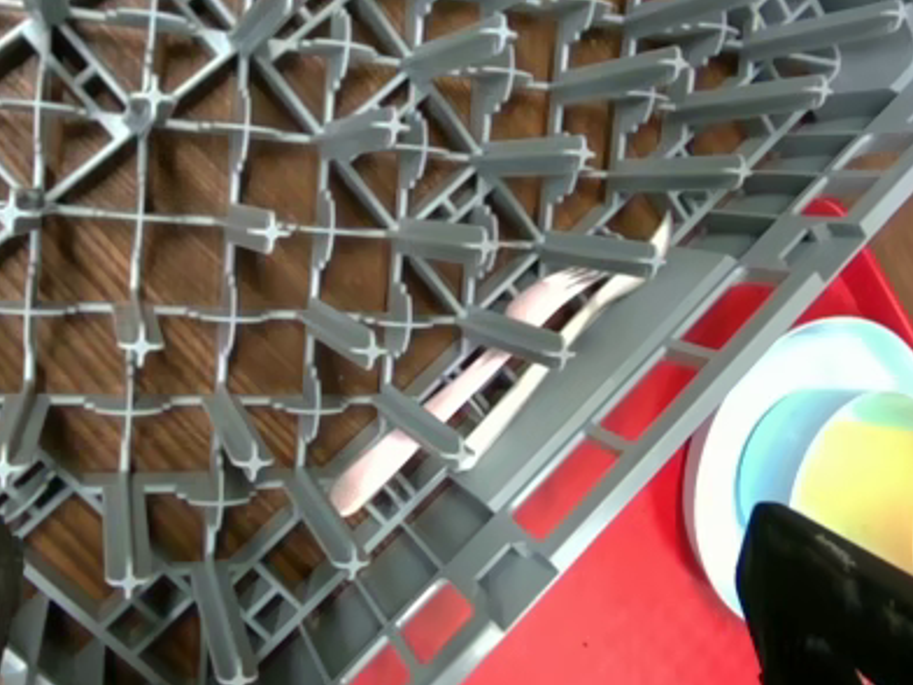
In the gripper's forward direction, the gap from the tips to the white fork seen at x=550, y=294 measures 23.2cm.
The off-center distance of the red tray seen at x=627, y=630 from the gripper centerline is 13.8cm to the right.
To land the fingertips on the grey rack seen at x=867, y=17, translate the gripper 22.9cm to the right, 2.7cm up and 29.8cm forward.
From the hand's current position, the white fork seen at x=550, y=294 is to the right.
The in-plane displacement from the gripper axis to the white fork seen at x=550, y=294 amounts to 7.8cm to the right and 8.5cm down.
